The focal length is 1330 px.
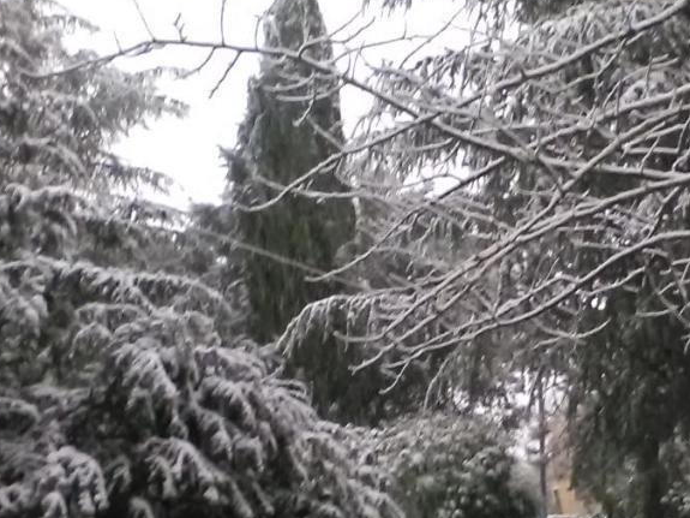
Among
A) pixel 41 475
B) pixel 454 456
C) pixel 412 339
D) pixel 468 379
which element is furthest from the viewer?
pixel 454 456

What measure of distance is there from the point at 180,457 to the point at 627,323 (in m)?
3.95

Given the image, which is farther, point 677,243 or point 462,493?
point 462,493

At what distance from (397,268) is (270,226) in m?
2.93

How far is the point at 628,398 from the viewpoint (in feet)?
36.0

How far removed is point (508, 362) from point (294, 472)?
3328 mm

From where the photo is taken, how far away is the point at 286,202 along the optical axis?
10.00 m

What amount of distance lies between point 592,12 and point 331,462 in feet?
9.72

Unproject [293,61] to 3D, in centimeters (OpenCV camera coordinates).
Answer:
(-20, -78, 538)

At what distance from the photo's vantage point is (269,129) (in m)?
10.9

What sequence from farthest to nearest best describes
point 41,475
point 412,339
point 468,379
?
point 468,379 > point 412,339 > point 41,475

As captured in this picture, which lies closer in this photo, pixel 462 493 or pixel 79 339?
pixel 79 339

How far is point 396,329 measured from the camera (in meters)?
6.35

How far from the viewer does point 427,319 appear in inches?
224

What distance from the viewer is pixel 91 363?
7.08 metres

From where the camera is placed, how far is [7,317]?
21.7ft

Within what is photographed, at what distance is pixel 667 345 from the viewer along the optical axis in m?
9.83

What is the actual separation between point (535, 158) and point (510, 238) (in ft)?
1.37

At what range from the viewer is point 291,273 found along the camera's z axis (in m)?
10.5

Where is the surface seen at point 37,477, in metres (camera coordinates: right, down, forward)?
(-1.41, 1.01, 6.32)

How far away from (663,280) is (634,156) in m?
1.94

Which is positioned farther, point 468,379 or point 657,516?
point 657,516

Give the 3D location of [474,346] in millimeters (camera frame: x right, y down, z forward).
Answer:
(912, 617, 9344)
